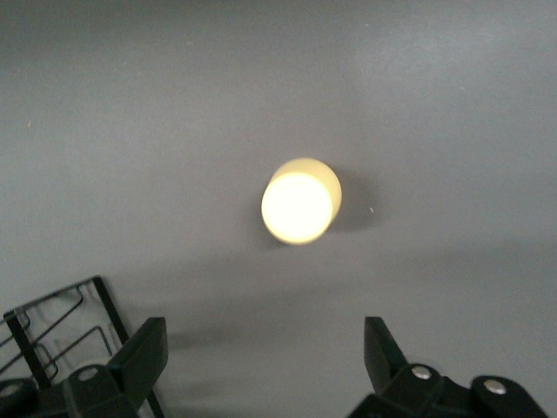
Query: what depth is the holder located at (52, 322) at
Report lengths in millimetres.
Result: 411mm
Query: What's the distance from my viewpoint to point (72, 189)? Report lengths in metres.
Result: 0.379m
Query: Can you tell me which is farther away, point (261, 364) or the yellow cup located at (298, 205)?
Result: point (261, 364)
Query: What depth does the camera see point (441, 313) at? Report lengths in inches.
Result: 14.0in
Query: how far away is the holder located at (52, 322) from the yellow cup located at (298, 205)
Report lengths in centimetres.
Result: 35.7cm
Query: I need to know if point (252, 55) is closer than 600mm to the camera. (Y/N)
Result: Y
